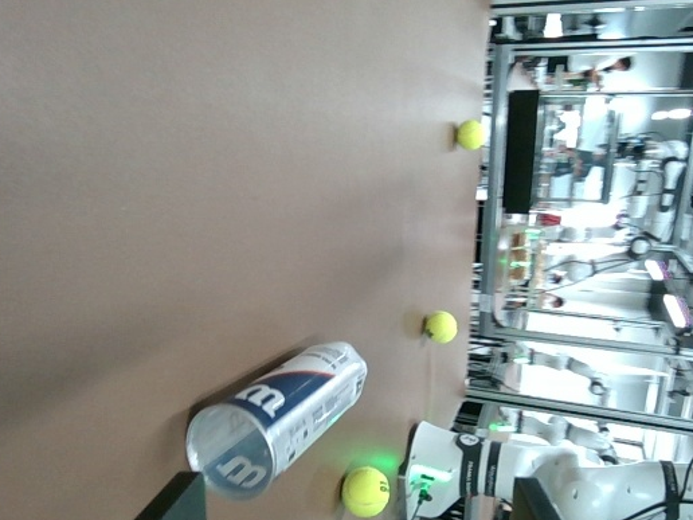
What is the forward (approach-axis) distance from the jaw tips to the can?
(a) 0.448 m
(b) 0.920 m
(c) 0.218 m
Answer: c
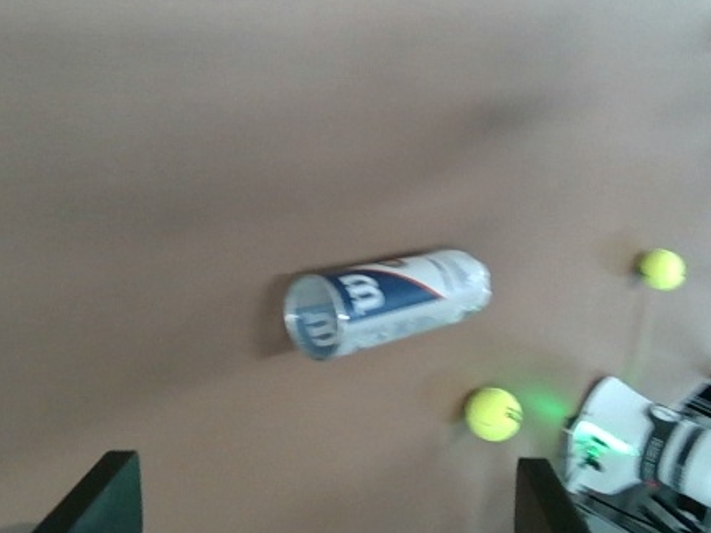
What is the forward (approach-axis) distance from the jaw tips to the can?
(a) 0.392 m
(b) 0.805 m
Answer: a
